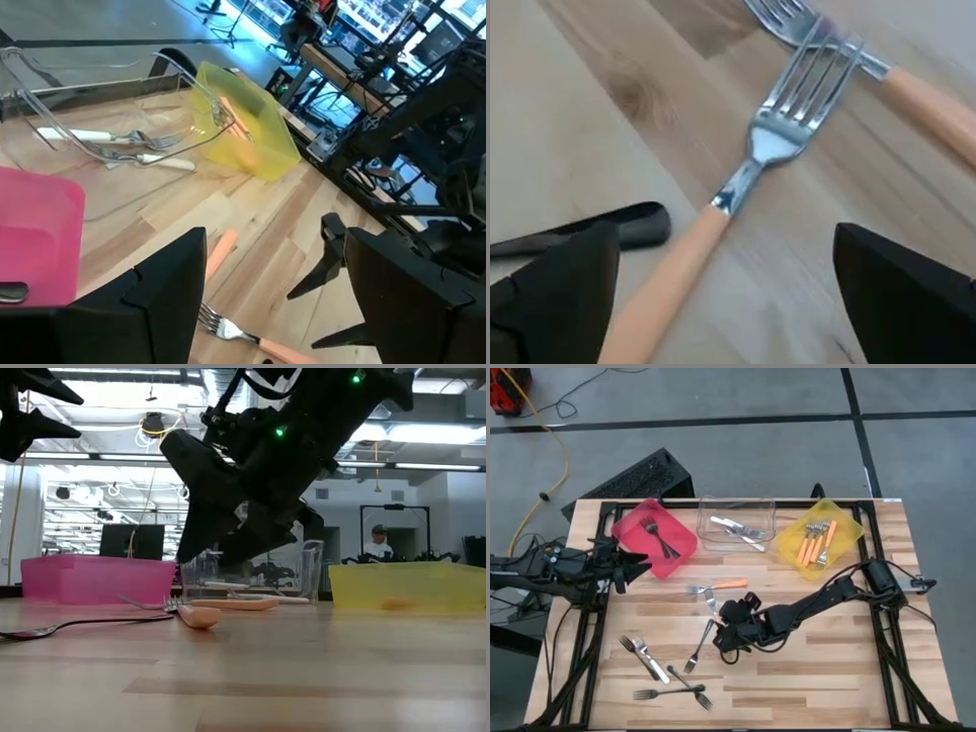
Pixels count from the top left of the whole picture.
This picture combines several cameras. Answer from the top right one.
### how far away is the surface at x=678, y=344 from the camera in this shot
Use centimeters. Just the number.
14.8

### Guess how far the surface at x=646, y=128 is from the lens. Use centimeters. Just the number.
18.1

### Find the depth of the surface at x=745, y=143. Use centimeters. Just the number.
18.0

### In three-dimensional space, how far apart are the surface at x=837, y=73 and the surface at x=780, y=174 in centimeters? Just the number.
5.5

### Please report the distance between the lens and the surface at x=522, y=149. Use centimeters. Just the number.
17.4

### How far is the surface at x=522, y=149 located from the surface at x=646, y=128 in centimeters? Just the number.
5.1

